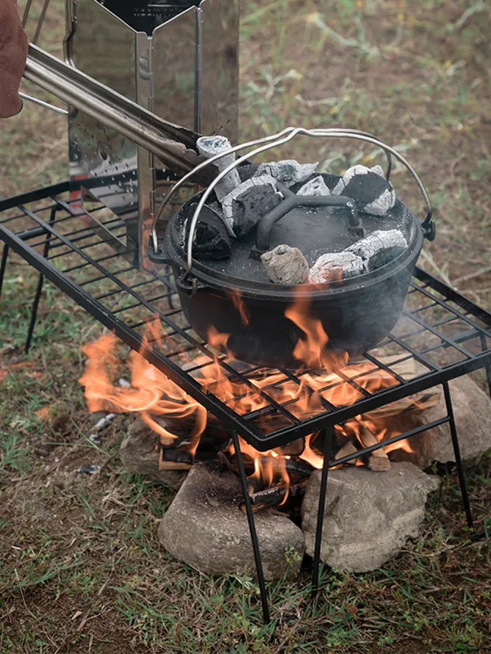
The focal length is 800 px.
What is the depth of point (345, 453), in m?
2.77
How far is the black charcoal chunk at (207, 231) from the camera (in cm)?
231.1
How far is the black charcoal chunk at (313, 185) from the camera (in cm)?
258.6
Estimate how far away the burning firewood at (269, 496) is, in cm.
265.4
